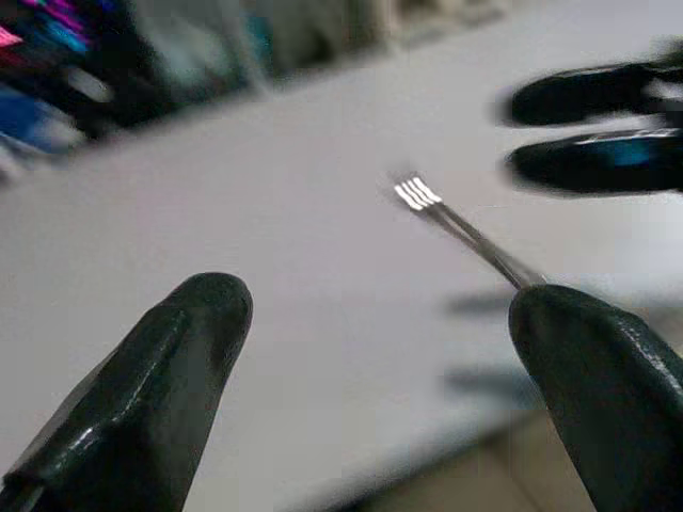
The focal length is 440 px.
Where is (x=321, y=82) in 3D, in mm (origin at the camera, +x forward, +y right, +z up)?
(814, -44, 332)

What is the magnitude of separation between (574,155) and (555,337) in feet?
0.309

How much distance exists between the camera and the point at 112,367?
6.3 cm

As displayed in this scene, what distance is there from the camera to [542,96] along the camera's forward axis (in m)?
0.202

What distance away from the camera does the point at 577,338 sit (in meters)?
0.079

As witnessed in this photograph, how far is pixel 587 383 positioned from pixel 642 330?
0.013m

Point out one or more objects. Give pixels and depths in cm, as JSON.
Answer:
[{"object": "fork", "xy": [454, 224], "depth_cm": 29.1}]

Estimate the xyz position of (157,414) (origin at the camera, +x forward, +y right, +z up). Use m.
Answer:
(0.064, -0.028, -0.023)

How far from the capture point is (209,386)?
0.270 ft

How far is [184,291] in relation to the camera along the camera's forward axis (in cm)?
8.1

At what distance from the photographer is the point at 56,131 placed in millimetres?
796

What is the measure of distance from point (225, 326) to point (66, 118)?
93.5 cm

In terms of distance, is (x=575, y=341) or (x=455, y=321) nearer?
(x=575, y=341)

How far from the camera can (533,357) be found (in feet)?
0.310

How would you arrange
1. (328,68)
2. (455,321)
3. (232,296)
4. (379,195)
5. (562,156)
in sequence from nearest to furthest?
(232,296) < (562,156) < (455,321) < (379,195) < (328,68)

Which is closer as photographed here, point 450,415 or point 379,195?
point 450,415

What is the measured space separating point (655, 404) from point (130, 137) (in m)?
0.955

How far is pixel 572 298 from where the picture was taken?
0.085 meters
